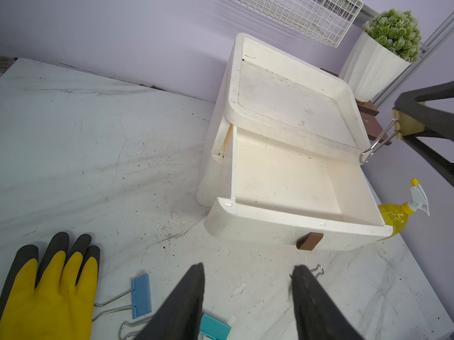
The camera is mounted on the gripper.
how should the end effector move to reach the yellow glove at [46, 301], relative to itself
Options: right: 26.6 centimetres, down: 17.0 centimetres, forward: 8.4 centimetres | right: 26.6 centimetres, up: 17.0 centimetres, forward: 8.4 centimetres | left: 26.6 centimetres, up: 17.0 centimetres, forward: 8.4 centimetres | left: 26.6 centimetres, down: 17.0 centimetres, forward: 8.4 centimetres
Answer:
left: 26.6 centimetres, down: 17.0 centimetres, forward: 8.4 centimetres
